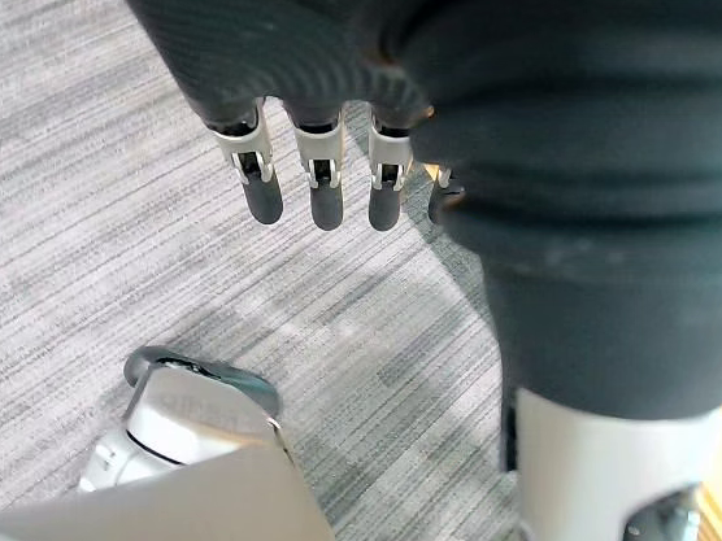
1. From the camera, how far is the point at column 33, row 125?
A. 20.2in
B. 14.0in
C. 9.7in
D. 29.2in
A. 20.2in
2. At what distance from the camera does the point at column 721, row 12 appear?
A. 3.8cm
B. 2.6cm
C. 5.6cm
A. 3.8cm
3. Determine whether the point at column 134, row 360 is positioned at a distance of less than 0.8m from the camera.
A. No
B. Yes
B. Yes
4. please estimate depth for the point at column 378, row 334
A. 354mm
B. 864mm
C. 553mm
C. 553mm
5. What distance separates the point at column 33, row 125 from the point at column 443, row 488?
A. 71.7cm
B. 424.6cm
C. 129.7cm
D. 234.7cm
A. 71.7cm
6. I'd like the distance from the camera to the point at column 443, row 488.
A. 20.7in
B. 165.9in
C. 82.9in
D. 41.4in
A. 20.7in
